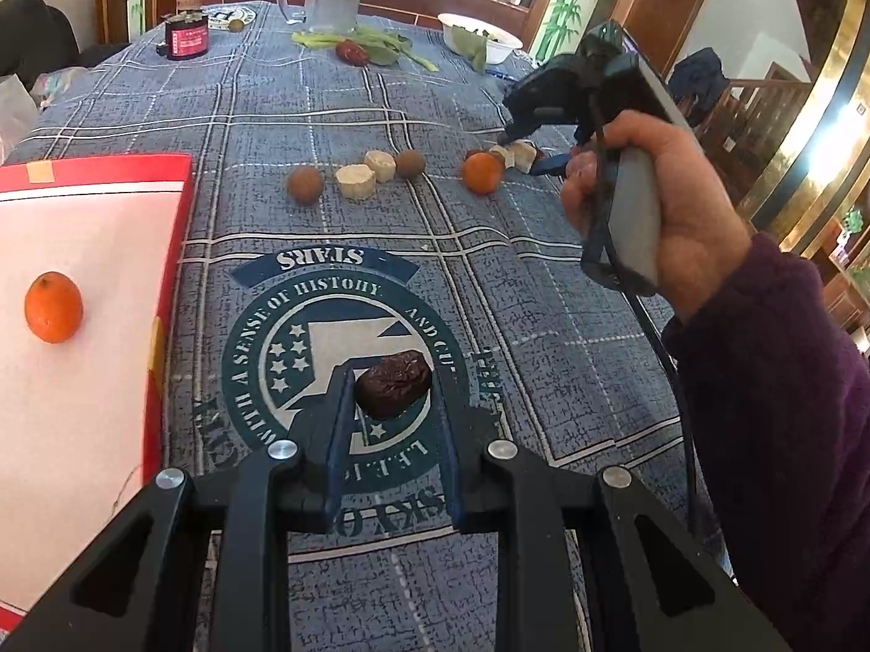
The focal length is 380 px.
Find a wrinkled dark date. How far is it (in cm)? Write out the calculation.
Pixel: (394, 384)
Opposite edges: (377, 362), (409, 406)
Size in pixels = √((409 − 377)² + (406 − 362)²) = 54 px
Real size ≈ 1.8 cm
Depth = focal length × real size / size in pixels = 380 × 1.8 / 54 = 12.7 cm
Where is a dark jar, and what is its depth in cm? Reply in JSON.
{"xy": [186, 36], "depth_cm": 34.7}
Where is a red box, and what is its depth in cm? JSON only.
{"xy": [174, 231], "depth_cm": 16.8}
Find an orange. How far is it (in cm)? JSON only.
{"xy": [483, 173], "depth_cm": 28.1}
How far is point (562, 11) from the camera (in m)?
0.929
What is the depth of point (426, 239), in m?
0.245
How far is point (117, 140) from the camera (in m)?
0.246
